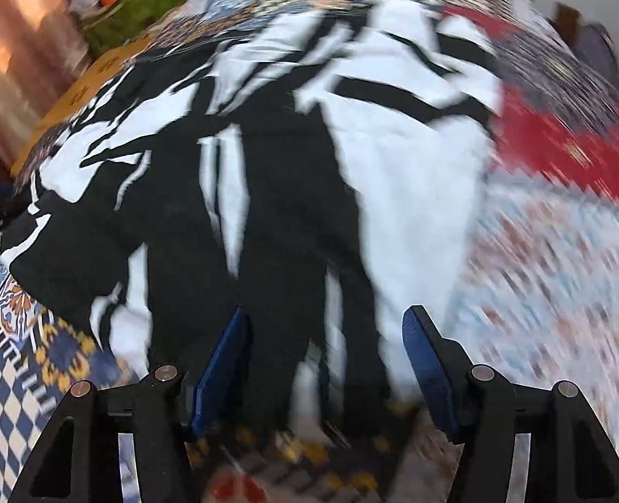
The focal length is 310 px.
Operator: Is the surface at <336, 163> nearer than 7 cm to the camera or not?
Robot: No
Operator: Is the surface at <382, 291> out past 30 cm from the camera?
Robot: No
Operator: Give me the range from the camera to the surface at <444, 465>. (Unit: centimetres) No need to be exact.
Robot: ~10 cm
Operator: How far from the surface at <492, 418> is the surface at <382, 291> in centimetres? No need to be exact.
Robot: ~7 cm
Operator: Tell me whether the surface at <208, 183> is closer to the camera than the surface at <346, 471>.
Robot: No
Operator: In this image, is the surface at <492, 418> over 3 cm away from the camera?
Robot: Yes
